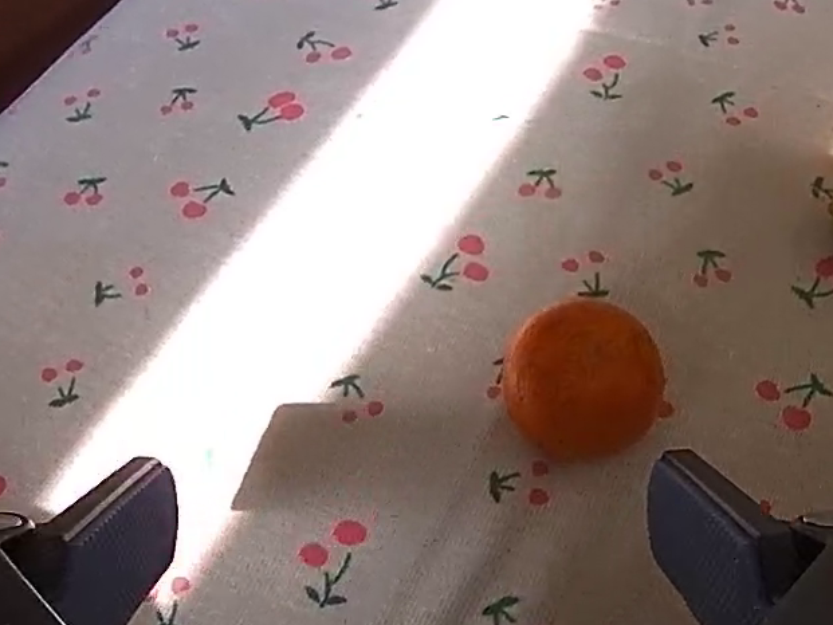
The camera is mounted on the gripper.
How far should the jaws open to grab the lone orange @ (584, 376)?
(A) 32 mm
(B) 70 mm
A
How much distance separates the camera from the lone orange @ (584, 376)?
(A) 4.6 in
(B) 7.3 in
B
